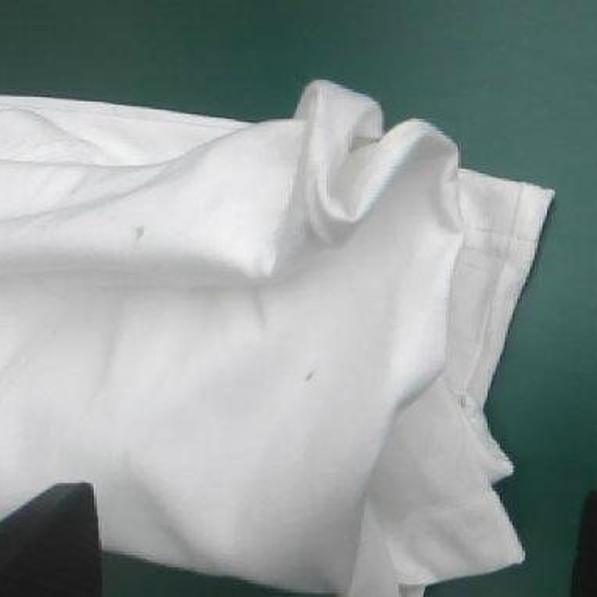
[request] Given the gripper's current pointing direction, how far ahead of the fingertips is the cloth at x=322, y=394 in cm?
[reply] 9.3
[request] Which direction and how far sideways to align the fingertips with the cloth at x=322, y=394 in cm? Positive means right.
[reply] -0.3
